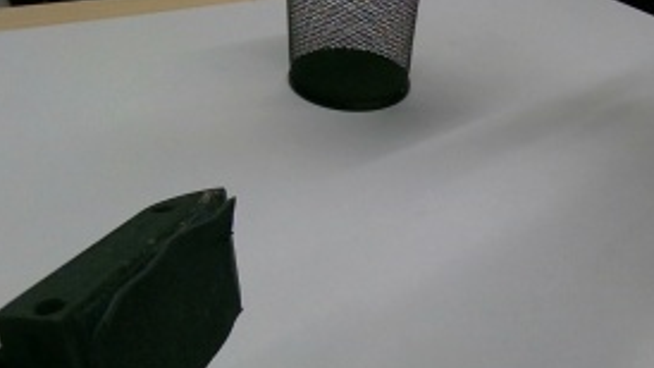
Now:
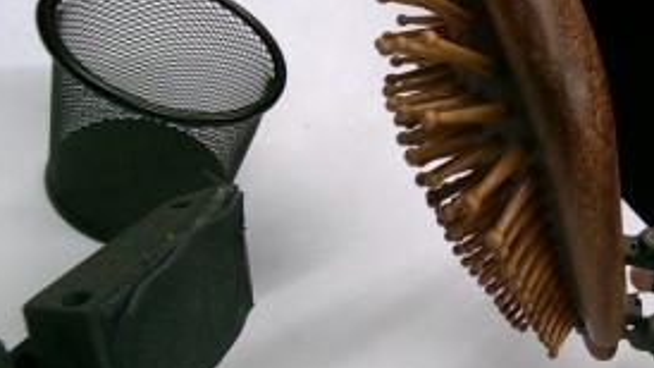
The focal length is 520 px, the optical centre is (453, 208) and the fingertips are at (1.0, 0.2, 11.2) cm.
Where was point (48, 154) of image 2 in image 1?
[289, 67]
